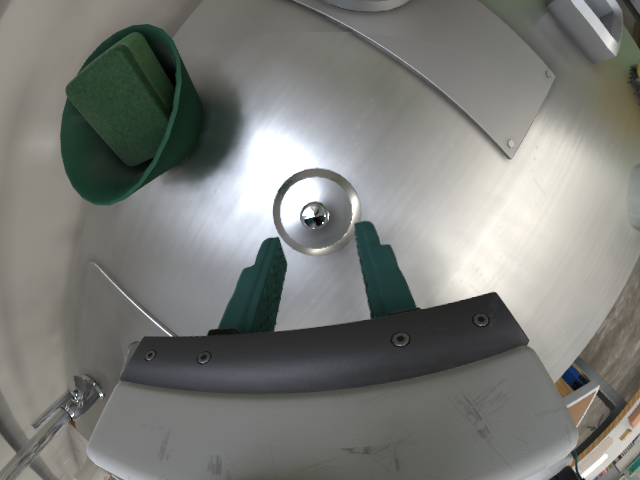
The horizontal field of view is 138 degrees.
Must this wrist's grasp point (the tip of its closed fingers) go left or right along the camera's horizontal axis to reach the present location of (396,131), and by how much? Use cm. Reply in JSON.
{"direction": "right", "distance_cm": 5.9}

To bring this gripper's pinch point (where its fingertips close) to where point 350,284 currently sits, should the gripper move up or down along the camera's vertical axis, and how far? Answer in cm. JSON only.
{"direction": "down", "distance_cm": 3.4}

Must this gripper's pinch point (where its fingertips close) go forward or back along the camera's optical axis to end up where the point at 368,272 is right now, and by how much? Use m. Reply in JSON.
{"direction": "back", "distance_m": 0.049}

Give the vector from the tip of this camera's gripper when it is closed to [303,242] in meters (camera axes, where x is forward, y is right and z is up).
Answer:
(0.049, -0.012, 0.001)

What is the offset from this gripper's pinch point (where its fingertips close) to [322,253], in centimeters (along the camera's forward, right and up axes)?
(5.2, 0.2, -0.8)

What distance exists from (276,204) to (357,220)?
62mm

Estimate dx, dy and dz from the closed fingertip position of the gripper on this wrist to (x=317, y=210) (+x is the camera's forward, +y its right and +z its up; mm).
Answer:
(24, -1, 22)

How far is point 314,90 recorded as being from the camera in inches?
7.18

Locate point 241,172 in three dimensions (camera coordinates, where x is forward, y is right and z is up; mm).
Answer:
(200, -62, 54)

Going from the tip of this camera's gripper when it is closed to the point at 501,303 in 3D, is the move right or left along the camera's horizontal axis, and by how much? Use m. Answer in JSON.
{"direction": "right", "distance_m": 0.047}

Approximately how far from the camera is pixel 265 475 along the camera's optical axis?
33 millimetres

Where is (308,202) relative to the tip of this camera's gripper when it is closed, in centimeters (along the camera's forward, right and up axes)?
(2.8, -0.8, 2.8)

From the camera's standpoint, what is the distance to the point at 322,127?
189 millimetres

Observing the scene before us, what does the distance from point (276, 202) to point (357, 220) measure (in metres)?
0.063

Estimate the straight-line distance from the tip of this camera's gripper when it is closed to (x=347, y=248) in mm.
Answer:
60

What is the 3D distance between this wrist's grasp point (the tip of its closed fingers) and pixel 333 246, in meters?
0.050

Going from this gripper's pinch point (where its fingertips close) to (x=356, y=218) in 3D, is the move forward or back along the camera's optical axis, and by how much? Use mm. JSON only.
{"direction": "forward", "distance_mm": 44}

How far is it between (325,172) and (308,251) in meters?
0.062

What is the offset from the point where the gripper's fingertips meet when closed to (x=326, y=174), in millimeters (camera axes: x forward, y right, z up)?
(38, 5, 51)

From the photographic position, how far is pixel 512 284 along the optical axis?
0.205 metres
